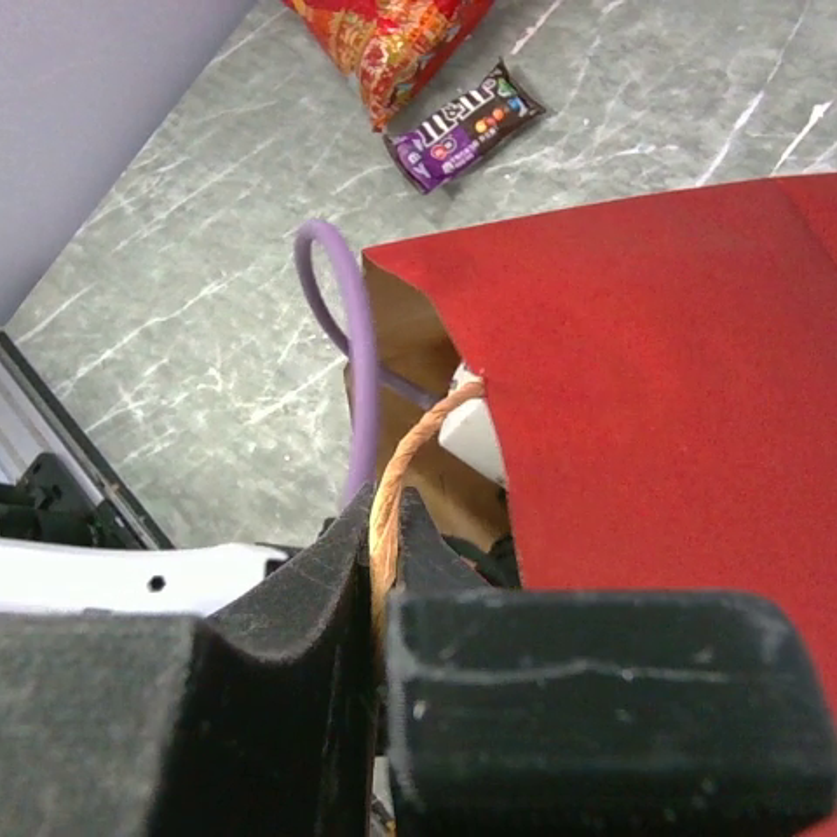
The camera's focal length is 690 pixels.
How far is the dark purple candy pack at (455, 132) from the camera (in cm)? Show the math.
True size ≈ 10.8 cm
Edges: (401, 168), (521, 90)
Apparent size = √((521 - 401)² + (168 - 90)²) = 143 px
Depth = focal length × true size / apparent size = 690 × 10.8 / 143 = 52.1 cm
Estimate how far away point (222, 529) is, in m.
0.54
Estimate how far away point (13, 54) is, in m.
0.57
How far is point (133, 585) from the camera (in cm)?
21.4
